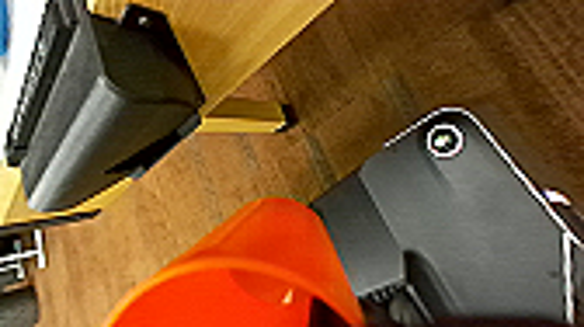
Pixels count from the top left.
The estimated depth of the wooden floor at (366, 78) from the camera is 89.6 centimeters.
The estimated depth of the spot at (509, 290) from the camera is 46.4 centimeters.
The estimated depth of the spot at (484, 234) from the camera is 48.2 centimeters.
